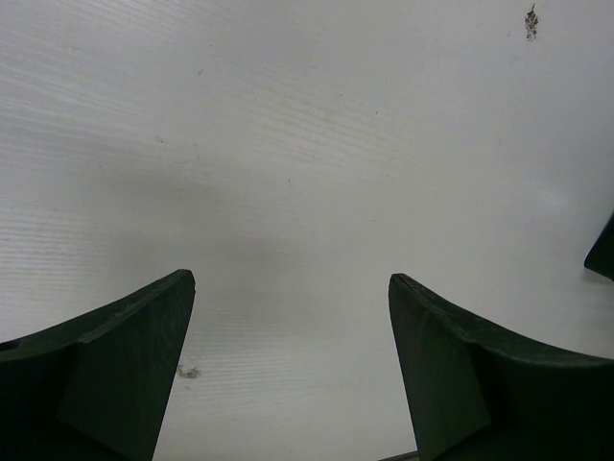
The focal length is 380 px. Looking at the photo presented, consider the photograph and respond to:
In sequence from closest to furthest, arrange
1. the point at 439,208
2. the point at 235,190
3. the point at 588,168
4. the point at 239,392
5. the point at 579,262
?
the point at 235,190, the point at 239,392, the point at 439,208, the point at 588,168, the point at 579,262

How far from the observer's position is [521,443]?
6.4cm

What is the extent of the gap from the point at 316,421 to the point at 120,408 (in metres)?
0.282

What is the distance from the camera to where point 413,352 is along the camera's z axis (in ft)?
0.380

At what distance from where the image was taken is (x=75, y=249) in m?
0.198

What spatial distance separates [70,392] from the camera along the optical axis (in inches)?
2.84

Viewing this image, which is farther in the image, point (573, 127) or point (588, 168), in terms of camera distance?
point (588, 168)

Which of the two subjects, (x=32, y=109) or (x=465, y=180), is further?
(x=465, y=180)

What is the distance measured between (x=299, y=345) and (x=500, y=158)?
0.228 metres

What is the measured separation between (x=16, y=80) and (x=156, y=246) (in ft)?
0.329

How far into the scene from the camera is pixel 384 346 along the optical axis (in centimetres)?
34.0

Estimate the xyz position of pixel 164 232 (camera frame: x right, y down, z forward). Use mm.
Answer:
(-80, -2, 215)

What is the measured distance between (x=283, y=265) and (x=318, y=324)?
0.215 ft

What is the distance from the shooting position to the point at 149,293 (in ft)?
0.380

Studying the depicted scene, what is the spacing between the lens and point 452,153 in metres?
0.290

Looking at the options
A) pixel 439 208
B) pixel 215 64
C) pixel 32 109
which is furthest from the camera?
pixel 439 208

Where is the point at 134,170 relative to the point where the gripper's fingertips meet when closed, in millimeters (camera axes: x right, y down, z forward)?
(-83, -52, 47)

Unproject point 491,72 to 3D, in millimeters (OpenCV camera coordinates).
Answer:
(141, -122, 277)

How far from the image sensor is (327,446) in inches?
14.16

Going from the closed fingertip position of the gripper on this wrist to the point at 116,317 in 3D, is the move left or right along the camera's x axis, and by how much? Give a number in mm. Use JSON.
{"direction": "left", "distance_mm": 42}

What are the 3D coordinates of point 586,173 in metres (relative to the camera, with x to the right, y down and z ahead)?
(0.292, -0.065, 0.381)

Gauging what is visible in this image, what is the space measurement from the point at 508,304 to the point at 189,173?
36.9 centimetres

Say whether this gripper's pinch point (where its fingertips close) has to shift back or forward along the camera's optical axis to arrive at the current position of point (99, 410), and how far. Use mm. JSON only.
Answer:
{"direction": "back", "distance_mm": 67}

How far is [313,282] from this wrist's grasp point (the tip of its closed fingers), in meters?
0.129

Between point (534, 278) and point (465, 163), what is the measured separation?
0.652ft

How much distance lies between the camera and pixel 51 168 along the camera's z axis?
0.180m
